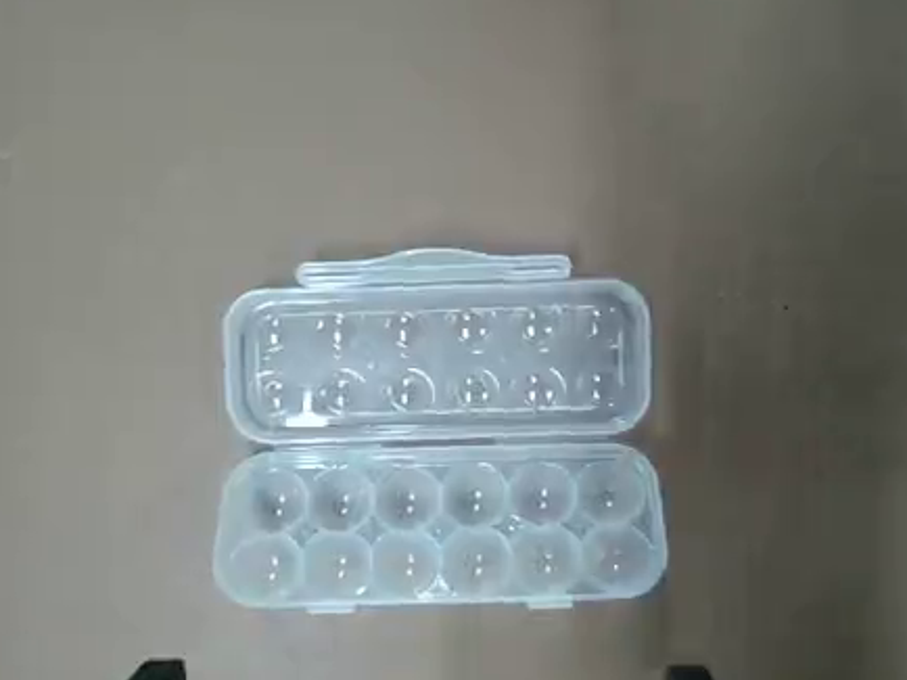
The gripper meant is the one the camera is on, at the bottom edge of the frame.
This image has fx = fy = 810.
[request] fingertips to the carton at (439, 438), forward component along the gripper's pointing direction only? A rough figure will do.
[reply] ~435 millimeters.
